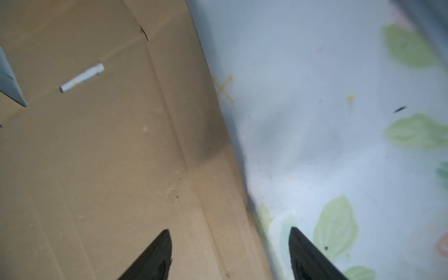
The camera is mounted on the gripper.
the cardboard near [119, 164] lateral side vs the fingertips: left
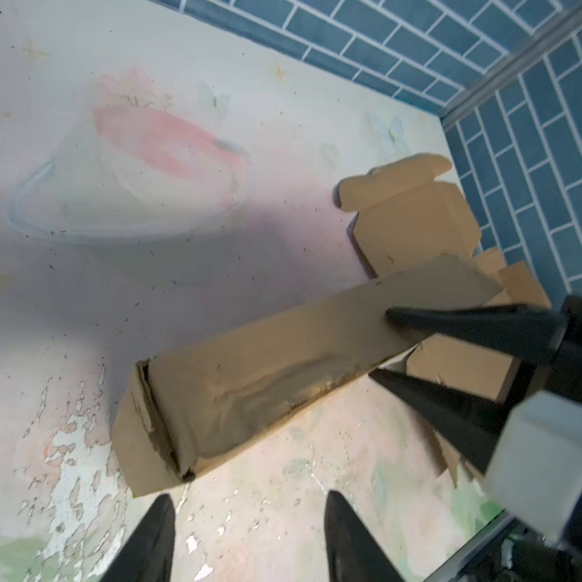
the cardboard near [208, 396] lateral side vs the fingertips: left
